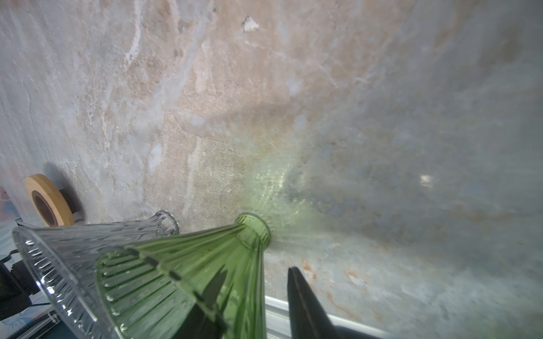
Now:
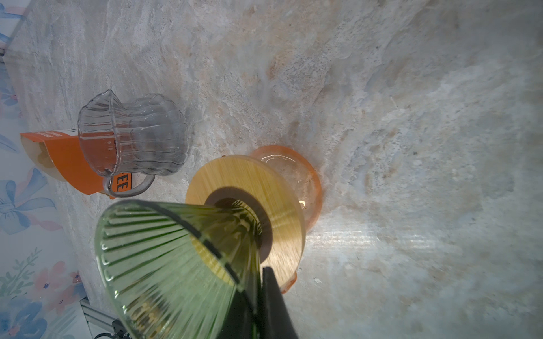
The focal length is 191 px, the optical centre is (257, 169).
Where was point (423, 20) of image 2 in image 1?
out of view
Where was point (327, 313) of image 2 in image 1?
[272, 112]
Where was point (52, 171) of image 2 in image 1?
out of view
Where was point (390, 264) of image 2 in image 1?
out of view
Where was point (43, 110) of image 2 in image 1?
out of view
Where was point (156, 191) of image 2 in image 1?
out of view
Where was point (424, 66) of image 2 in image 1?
out of view
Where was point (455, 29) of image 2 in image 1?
out of view
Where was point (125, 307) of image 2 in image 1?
moved
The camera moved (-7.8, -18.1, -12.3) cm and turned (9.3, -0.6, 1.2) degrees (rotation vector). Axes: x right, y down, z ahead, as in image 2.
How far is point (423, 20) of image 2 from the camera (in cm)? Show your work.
Match in image 1: out of view, so can't triangulate
Depth by eye ≈ 14.8 cm
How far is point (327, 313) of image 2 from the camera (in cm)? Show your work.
Match in image 1: (272, 112)
Lens distortion: small, but non-square pixels can throw off triangulation
Depth by eye ≈ 23.5 cm
